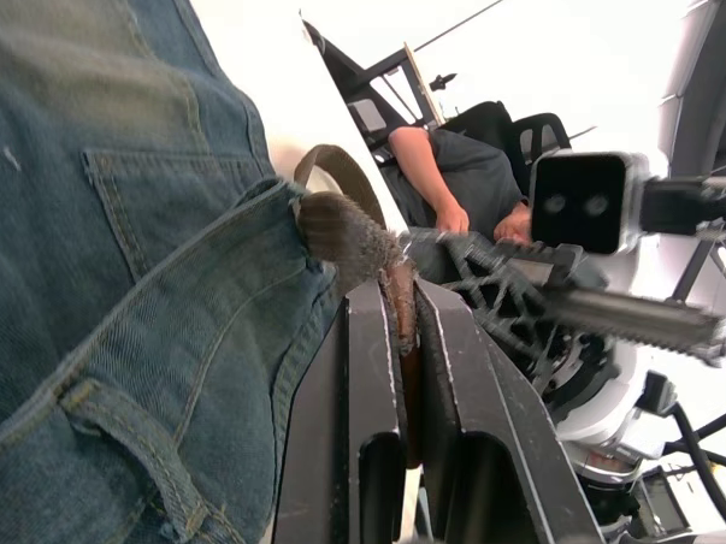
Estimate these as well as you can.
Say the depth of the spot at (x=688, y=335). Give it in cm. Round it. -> 13
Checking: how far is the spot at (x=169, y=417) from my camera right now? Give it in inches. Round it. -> 6
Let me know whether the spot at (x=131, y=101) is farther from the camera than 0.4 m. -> Nope.
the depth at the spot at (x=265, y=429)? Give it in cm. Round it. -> 20
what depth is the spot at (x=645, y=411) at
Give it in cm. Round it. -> 21
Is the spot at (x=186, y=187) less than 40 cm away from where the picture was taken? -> Yep.
